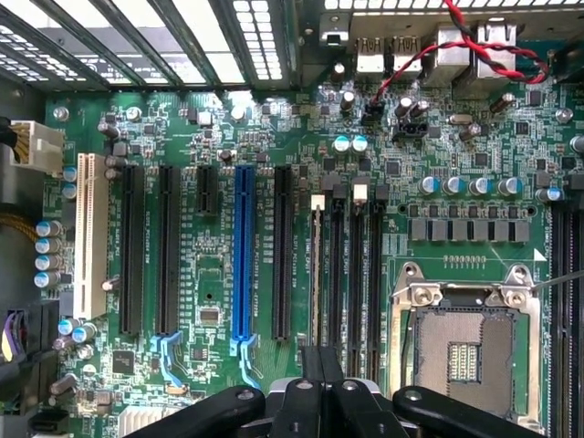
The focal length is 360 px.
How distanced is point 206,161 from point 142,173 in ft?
0.116

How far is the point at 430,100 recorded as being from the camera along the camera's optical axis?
0.190m

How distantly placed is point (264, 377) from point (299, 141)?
5.05 inches

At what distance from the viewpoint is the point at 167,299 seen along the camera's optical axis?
185 mm

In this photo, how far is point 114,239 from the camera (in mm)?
198

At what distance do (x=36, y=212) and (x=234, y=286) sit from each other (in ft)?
0.390

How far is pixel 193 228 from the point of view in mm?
196

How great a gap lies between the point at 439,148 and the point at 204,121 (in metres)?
0.127

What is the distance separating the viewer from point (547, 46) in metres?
0.177

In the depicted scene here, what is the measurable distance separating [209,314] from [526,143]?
19.1 centimetres

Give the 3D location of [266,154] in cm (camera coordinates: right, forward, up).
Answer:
(-1.3, 19.4, 3.7)

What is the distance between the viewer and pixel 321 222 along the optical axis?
0.618 feet

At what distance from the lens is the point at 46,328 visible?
0.189 metres

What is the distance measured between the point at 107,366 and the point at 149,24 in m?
0.174

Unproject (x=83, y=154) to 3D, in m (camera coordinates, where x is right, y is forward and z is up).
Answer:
(-0.107, 0.183, 0.035)

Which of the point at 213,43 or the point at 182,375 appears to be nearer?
the point at 213,43

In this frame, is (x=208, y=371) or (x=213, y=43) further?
(x=208, y=371)

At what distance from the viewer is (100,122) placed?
0.187 m

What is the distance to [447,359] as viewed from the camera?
7.33 inches

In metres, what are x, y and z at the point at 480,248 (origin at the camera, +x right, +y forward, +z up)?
(0.099, 0.187, -0.013)
